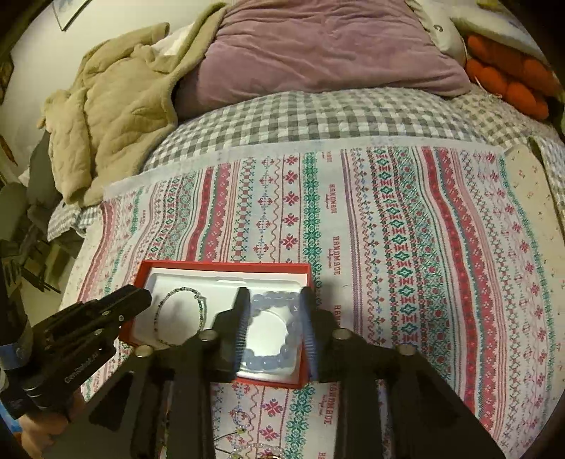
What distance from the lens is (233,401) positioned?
16.9 cm

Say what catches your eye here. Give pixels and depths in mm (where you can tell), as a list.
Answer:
- blue bracelet (268,364)
- thin bracelet (201,307)
- box (225,267): 198 mm

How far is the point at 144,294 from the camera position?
169mm

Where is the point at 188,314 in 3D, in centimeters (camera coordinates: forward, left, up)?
(19.0, 8.6, -7.3)

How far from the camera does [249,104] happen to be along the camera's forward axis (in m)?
0.42

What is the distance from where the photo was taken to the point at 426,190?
23.8cm

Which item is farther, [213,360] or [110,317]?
[110,317]

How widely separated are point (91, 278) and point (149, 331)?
1.023 ft

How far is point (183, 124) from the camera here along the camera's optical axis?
1.679 ft

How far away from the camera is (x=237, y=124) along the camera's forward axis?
376mm

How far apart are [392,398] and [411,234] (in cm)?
20.9

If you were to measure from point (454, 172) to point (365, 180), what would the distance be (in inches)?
5.74

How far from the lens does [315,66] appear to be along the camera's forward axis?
40.9cm

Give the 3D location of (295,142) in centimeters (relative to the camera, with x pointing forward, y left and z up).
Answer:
(31.8, -2.8, 15.1)

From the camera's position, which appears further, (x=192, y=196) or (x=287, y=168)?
(x=192, y=196)

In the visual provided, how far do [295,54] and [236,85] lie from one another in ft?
0.58

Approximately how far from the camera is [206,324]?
182mm
